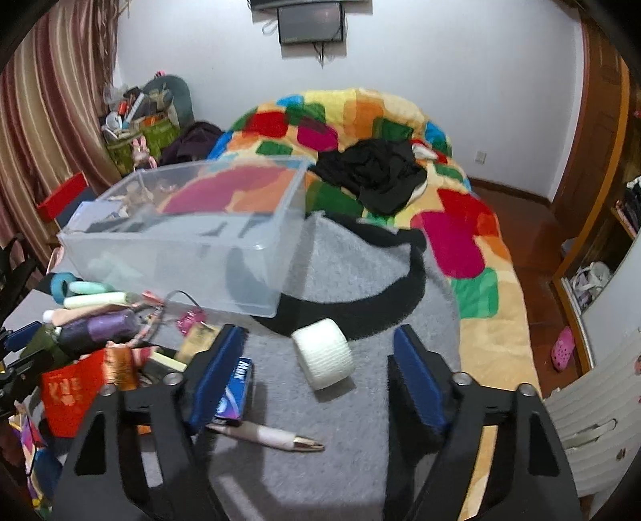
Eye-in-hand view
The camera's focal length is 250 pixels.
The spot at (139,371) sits 4.6 in from the camera.
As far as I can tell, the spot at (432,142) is 29.3 in from the camera.
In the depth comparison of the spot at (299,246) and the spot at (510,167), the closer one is the spot at (299,246).
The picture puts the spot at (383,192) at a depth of 22.1 in.
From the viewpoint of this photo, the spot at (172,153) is 32.7 in away.
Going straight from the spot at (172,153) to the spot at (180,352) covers 39.4 in.
